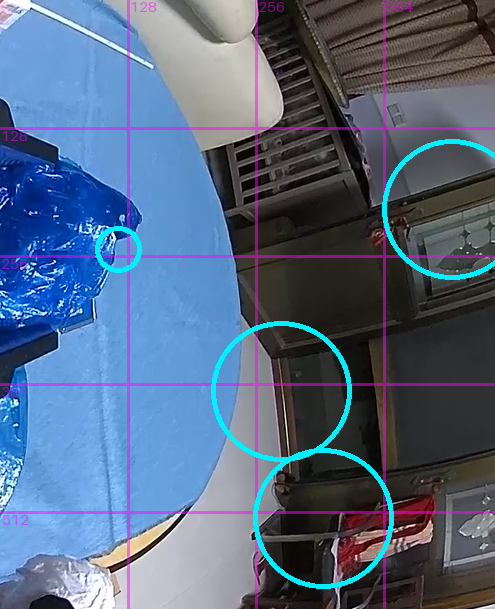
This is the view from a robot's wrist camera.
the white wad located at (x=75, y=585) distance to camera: 13.5 cm
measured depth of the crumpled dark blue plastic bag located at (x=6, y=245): 8.6 cm
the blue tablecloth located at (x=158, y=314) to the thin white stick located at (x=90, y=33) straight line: 45.6 cm
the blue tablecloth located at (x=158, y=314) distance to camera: 58.3 cm
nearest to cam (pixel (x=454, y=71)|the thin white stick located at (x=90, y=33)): The thin white stick located at (x=90, y=33)
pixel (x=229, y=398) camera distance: 74.1 cm
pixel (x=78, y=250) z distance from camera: 10.0 cm
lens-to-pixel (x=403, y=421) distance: 246.9 cm
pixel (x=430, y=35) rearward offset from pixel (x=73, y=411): 202.6 cm
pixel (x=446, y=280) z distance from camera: 213.0 cm
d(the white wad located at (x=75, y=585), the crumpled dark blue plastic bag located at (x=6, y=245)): 13.9 cm
